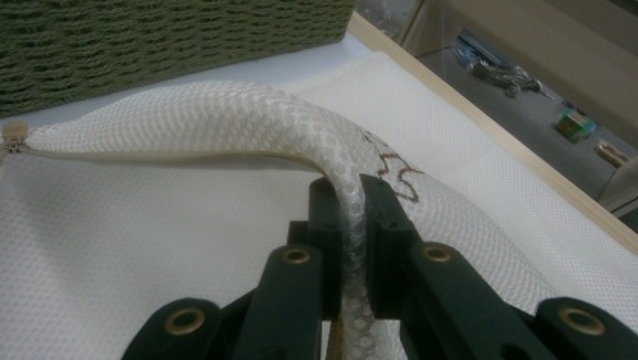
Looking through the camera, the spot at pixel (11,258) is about 0.182 meters away.
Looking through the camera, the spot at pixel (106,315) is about 0.180 meters away.
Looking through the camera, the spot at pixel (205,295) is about 0.196 meters away.
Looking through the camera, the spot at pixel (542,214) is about 0.309 meters away.
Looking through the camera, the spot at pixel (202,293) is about 0.196 meters away.
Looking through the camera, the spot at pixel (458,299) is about 0.057 meters away.
